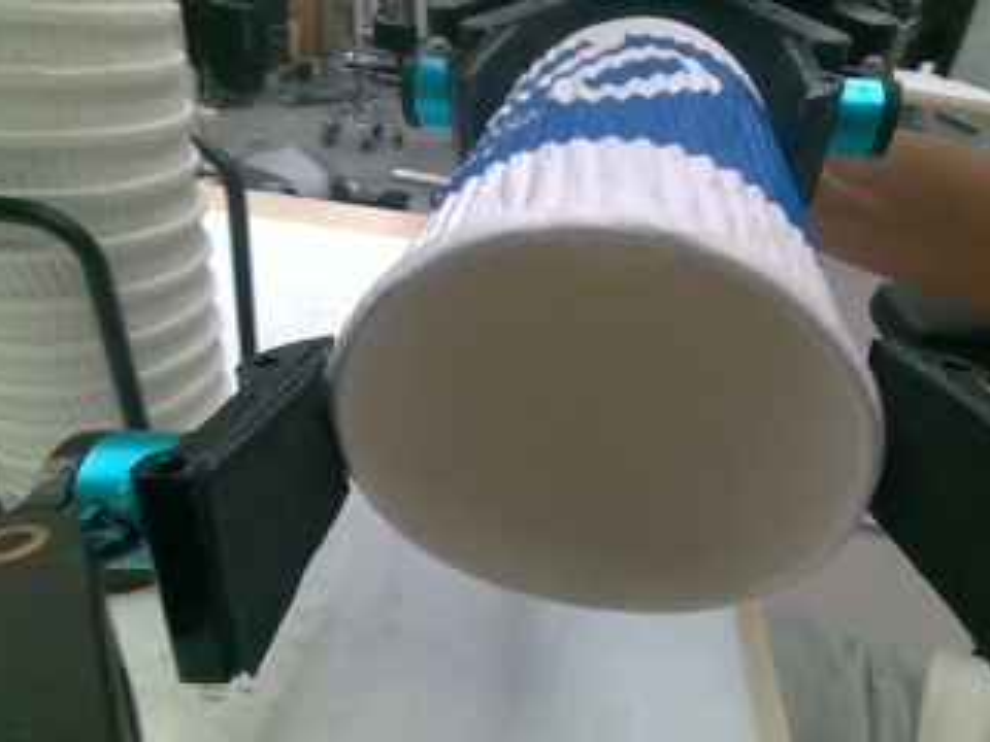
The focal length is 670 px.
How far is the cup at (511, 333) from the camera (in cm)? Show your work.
Physical size ≈ 6.0 cm
Endpoints: (330, 376), (818, 263)
Size in pixels = sqrt((818 - 330)^2 + (376 - 263)^2) = 501 px
Distance from the camera = focal length * physical size / size in pixels = 670 * 6.0 / 501 = 8.0 cm
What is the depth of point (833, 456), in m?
0.079
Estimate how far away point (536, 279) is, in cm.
7.2
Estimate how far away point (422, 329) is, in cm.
7.8
